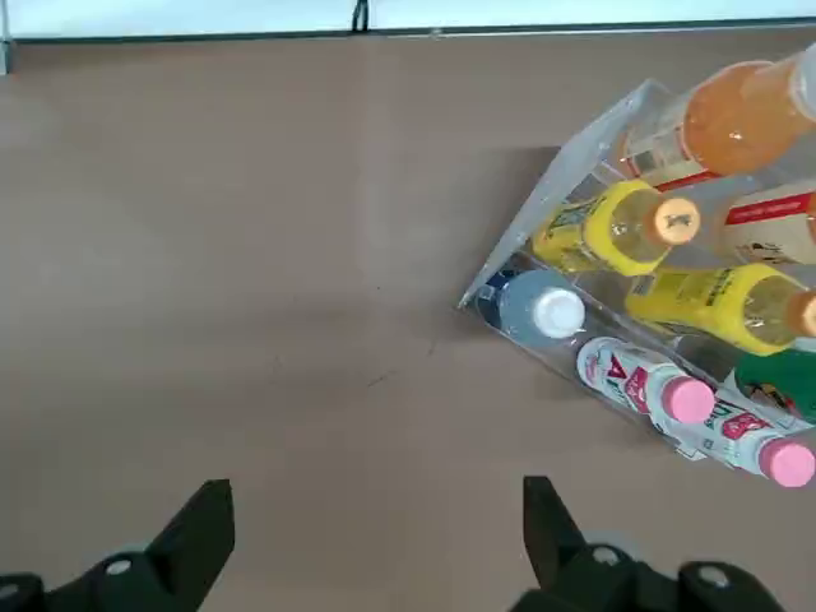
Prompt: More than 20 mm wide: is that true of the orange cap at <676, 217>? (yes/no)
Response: Yes.

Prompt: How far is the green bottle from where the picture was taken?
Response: I'd say 465 mm.

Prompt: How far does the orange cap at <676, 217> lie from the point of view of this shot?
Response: The depth is 299 mm.

